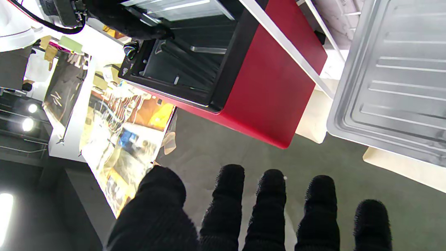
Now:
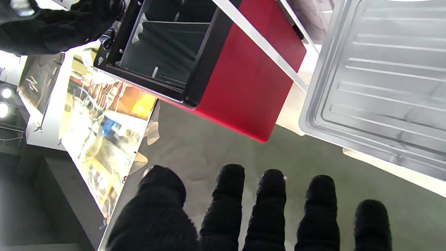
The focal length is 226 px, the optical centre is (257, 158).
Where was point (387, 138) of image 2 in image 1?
[426, 138]
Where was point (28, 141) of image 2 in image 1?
[50, 153]
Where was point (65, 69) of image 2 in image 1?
[87, 84]
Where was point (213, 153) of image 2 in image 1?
[229, 162]
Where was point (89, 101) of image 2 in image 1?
[109, 114]
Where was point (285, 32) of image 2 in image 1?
[308, 35]
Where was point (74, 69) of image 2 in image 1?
[95, 84]
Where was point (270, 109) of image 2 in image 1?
[291, 114]
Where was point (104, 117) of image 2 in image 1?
[122, 129]
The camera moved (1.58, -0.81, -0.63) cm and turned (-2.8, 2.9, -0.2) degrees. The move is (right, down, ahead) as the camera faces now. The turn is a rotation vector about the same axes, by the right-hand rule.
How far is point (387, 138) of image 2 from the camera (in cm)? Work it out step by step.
Match in image 1: (426, 138)
Lens distortion: small
Corrected for the turn = (426, 138) rotated by (2.8, -2.9, 0.2) degrees = (410, 128)
Parallax in x = 410 - 387 = 23 px
Pixels from centre = 410 - 257 = 153 px
Depth = (focal length × move right - pixels from centre × move ahead) / parallax = (226 × 1.58 - 153 × (-0.63)) / 23 = (357.08 - (-96.39)) / 23 = 453.47 / 23 = 19.7 cm
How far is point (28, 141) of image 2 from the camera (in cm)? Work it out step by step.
Match in image 1: (50, 153)
Lens distortion: small
Corrected for the turn = (50, 153) rotated by (2.8, -2.9, 0.2) degrees = (27, 141)
Parallax in x = 27 - 28 = -1 px, too small to triangulate
Depth by eye ≈ 399.2 cm
